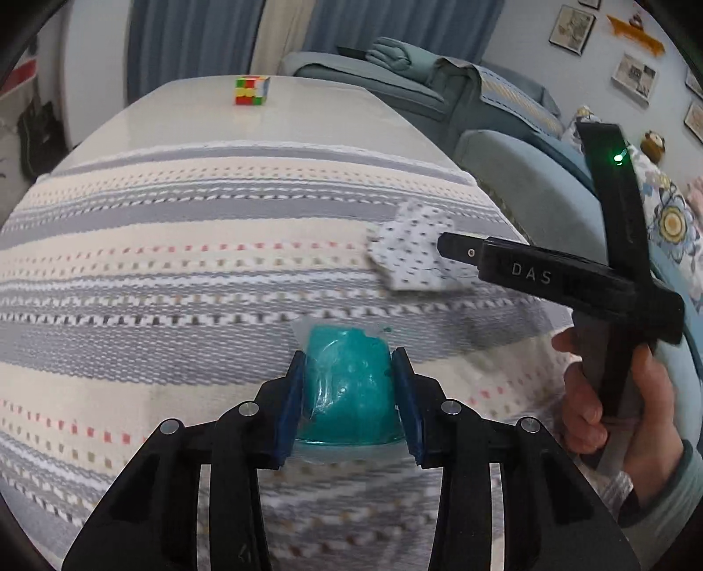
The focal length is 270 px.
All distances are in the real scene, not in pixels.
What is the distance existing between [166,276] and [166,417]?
0.090 meters

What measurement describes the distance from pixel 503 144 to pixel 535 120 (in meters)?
0.425

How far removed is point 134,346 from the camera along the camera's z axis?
0.362ft

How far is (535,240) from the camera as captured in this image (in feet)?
2.345

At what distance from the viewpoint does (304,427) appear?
3.62 inches

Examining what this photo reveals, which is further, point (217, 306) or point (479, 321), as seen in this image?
point (479, 321)

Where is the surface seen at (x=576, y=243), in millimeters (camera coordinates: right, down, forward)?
(648, -135, 572)

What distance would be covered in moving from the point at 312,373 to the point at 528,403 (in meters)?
0.158

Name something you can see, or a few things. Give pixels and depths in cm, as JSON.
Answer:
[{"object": "white dotted paper wad", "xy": [408, 259], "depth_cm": 19.2}]

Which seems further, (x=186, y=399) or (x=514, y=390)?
(x=514, y=390)

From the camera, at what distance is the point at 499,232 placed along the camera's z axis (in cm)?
28.9

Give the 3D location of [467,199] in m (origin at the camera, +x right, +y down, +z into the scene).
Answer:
(0.155, -0.122, 0.325)

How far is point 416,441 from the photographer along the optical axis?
0.067 metres

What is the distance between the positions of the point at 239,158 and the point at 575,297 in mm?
314

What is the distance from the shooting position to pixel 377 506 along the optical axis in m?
0.098

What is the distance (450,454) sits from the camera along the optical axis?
2.37 inches

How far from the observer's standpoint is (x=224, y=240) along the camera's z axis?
0.574 ft

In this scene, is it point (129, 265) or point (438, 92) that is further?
point (438, 92)
